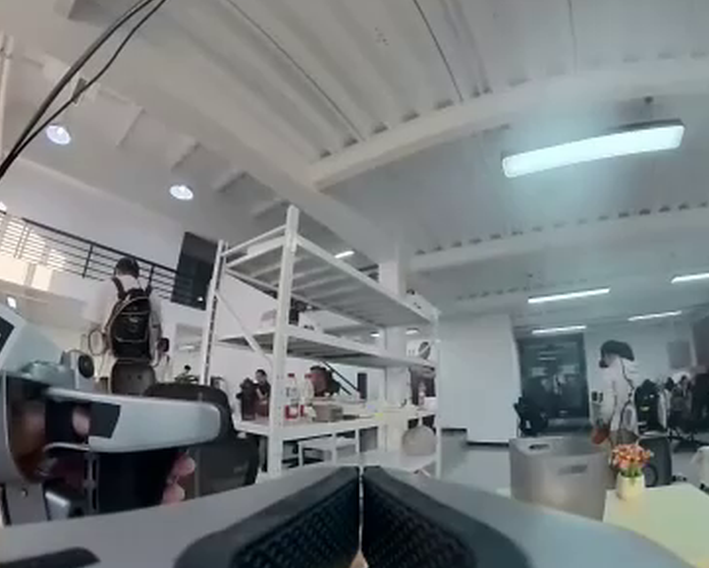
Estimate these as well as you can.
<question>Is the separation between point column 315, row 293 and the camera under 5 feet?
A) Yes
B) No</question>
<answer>B</answer>
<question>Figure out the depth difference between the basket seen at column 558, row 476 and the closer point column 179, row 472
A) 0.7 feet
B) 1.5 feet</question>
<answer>B</answer>
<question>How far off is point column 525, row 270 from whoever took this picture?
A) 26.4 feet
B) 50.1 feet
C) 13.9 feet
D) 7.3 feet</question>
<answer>C</answer>
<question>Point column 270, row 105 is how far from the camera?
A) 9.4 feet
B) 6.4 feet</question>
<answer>B</answer>
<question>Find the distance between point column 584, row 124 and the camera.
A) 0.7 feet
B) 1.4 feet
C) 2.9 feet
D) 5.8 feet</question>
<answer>D</answer>
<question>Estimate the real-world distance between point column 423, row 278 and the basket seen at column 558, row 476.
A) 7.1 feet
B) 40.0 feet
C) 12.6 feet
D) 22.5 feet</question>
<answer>C</answer>
